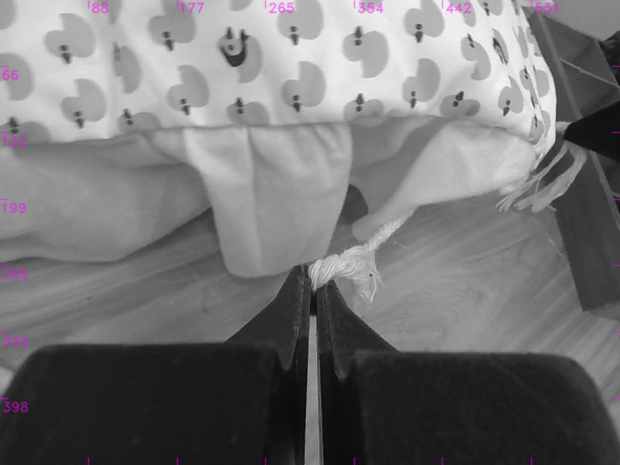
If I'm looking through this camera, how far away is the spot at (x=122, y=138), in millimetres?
154
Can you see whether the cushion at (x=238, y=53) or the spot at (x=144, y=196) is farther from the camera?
spot at (x=144, y=196)
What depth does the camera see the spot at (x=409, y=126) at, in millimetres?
170
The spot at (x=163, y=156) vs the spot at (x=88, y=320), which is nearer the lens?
spot at (x=163, y=156)
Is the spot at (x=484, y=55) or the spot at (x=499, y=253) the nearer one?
spot at (x=484, y=55)
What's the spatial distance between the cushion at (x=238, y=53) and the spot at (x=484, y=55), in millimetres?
90
